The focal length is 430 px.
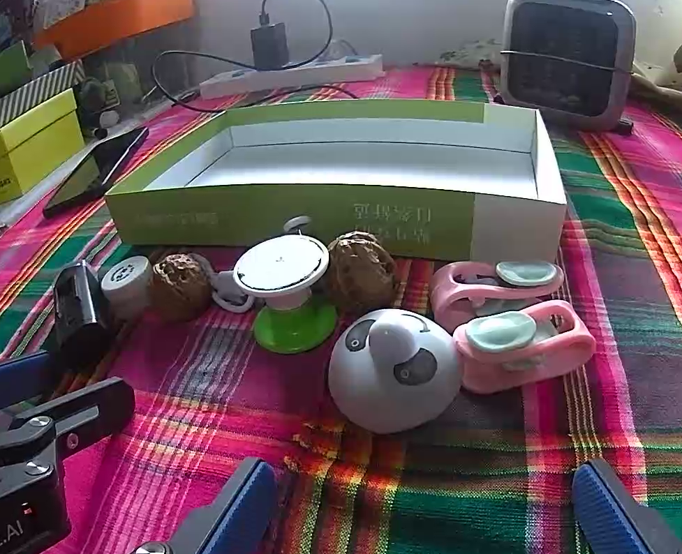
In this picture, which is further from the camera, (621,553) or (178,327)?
(178,327)

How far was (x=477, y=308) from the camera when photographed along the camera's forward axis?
0.466 feet

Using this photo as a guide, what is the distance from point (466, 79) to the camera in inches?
19.76

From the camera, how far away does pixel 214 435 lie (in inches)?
5.18

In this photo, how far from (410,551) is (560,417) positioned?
0.065m

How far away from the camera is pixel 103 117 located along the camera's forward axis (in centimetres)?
60.0

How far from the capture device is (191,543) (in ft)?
0.229

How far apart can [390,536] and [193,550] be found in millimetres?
54

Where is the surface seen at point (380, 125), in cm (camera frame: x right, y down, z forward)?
(2.5, -11.1, 30.0)

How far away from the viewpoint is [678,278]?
0.536 ft

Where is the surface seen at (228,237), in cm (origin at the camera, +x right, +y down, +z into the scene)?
(-5.7, -2.1, 21.3)

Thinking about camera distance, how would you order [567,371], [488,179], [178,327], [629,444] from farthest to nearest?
[488,179], [178,327], [567,371], [629,444]

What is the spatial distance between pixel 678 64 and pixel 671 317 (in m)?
0.508

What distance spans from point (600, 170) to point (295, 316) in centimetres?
24.1

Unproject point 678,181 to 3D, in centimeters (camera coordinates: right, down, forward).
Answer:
(25.0, -8.8, 25.0)

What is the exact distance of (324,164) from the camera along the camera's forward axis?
0.939 ft

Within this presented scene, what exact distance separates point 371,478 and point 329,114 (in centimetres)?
26.4

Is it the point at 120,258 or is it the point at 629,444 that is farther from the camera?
the point at 120,258

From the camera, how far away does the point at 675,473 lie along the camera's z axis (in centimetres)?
9.1

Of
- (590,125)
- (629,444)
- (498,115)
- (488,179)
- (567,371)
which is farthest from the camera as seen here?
(590,125)

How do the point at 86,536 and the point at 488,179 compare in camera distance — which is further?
the point at 488,179

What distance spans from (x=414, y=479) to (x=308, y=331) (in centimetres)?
6.8

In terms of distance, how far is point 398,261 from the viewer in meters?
0.192
